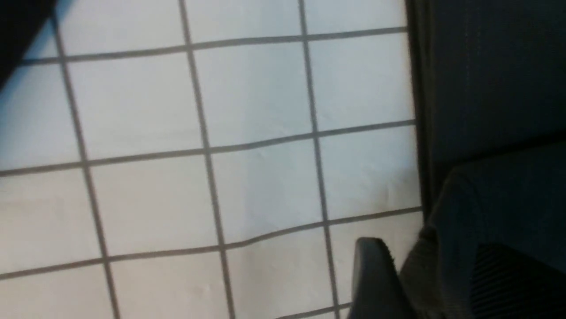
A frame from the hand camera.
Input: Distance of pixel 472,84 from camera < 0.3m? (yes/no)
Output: yes
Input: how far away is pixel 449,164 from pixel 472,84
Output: Estimated: 0.035m.
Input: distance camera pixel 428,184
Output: 0.176m or so.
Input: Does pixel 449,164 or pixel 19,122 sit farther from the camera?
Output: I'd go with pixel 449,164.
